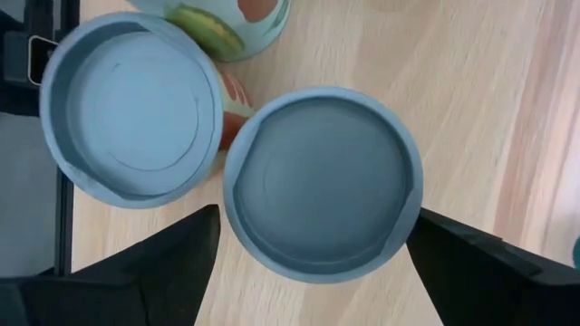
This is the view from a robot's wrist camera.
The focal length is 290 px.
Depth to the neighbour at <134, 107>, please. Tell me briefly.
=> The camera depth at the neighbour at <134, 107> is 0.104 metres.
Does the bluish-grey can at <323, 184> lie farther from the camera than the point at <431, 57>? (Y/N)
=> N
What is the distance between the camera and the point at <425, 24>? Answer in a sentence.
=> The z-distance from the camera to the point at <425, 24> is 0.276 metres.
